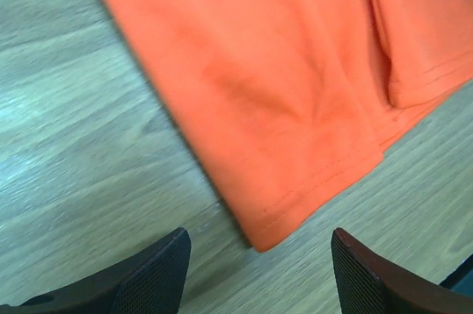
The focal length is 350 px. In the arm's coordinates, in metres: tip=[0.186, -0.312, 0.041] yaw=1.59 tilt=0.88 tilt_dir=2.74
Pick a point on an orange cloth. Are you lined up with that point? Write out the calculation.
Orange cloth: pixel (289, 80)
Where the gripper would land if it went straight down: (243, 229)
Error right in the image ≈ 0.025 m
Error up in the image ≈ 0.074 m
Image right, in the arm's axes = (cos(yaw), sin(yaw)) = (cos(1.59), sin(1.59)) = (-0.019, 1.000)
Image up, in the arm's axes = (-sin(yaw), cos(yaw)) = (-1.000, -0.019)
Move = error right · image right + error up · image up = 0.025 · (-0.019, 1.000) + 0.074 · (-1.000, -0.019) = (-0.074, 0.024) m
Goal = tip + move = (0.186, -0.312) + (-0.074, 0.024) = (0.112, -0.288) m
Distance to move = √((-0.074)² + 0.024²) = 0.078 m
Lined up (within 0.02 m)? 0.078 ≥ 0.02, so no
